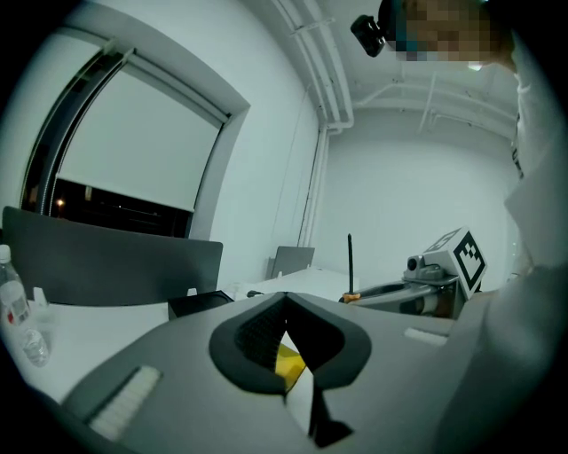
(1) Please report the distance between the lens and the point at column 243, row 269. No need to be exact. Write numbers in words.
Solution: Seven hundred seventy-six millimetres
(2) Going by depth from the camera, is the point at column 263, row 287 the nearer one relative to the point at column 278, row 185? Yes or no?
Solution: Yes
(3) Are the camera and the point at column 196, row 225 less than 300 millimetres apart? Yes or no?
Solution: No
(4) Looking at this photo, what's the depth of the point at column 290, row 116? No need to be exact. Write numbers in words.
Solution: Nine hundred seventy millimetres
(5) As seen in the photo, which lies farther from the camera: the point at column 193, row 258 or the point at column 168, row 240?
Solution: The point at column 193, row 258
